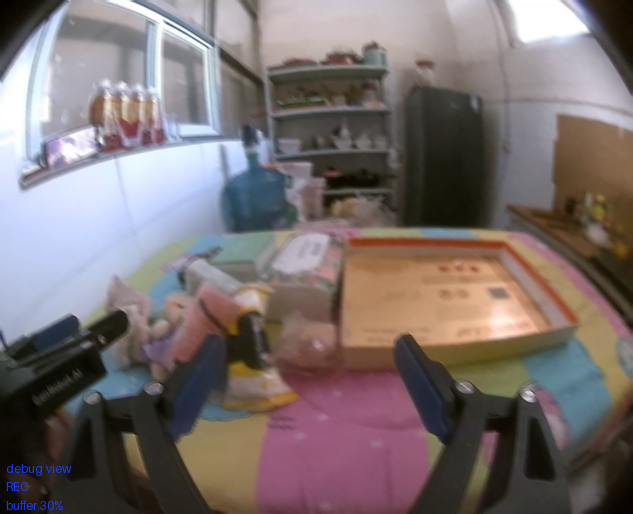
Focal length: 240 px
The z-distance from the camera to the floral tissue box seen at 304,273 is ten inches.
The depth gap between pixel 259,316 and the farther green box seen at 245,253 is four inches.
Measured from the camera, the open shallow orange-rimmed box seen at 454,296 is eleven inches away.
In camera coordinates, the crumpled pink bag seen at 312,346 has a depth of eight inches.
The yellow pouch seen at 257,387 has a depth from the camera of seven inches.
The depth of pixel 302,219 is fifty-four inches.
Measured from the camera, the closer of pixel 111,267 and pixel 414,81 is pixel 111,267.
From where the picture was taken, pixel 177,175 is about twenty-four inches away.
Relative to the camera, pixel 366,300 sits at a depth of eleven inches.
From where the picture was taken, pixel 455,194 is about sixty-five inches away.
